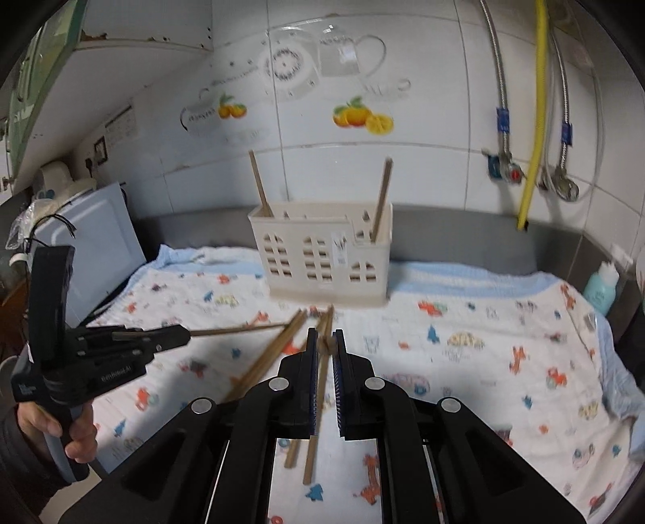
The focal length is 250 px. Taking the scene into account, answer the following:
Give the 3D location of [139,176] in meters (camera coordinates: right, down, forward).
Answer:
(-0.502, -0.267, 0.505)

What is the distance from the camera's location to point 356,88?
0.317m

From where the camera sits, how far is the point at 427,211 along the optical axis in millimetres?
384

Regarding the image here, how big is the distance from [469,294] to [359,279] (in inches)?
7.81

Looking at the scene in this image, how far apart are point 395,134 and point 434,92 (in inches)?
4.11

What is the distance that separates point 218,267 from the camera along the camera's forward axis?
1.659 feet

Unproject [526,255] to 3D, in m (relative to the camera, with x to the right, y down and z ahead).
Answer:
(0.401, -0.037, 0.365)

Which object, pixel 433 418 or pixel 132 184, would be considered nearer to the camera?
pixel 433 418

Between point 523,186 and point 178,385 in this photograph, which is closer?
point 178,385

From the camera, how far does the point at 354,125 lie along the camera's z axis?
1.167 ft

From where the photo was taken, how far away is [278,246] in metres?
0.342

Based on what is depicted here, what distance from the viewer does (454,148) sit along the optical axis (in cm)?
33.2

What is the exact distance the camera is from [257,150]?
1.367ft

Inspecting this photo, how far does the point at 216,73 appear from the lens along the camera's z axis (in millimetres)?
332

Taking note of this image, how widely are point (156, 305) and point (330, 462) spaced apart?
0.423m

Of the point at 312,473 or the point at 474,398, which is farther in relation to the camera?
the point at 474,398

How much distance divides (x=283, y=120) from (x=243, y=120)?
81 millimetres
